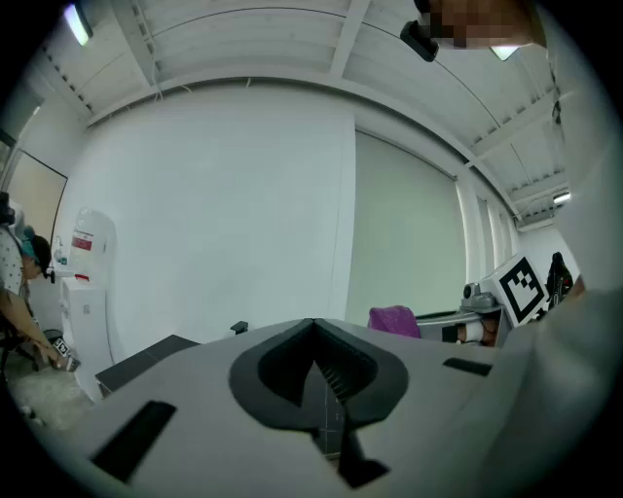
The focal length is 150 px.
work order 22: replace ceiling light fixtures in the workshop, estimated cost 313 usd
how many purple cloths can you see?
just one
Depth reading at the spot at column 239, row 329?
21 in
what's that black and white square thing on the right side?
it's a printed square marker with a blocky black and white pattern, like the ones used for tracking.
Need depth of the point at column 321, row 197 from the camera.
32 in
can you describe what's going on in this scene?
it's a wide fisheye view of a bright room with white walls and a white beamed ceiling, with a dark gripper in front over a grey surface. a person is leaning over on the left next to a white appliance, and there's a purple cloth and some clutter on the right.
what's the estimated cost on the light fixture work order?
the estimated cost is 313 usd.
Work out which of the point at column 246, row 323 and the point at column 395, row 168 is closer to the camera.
the point at column 246, row 323
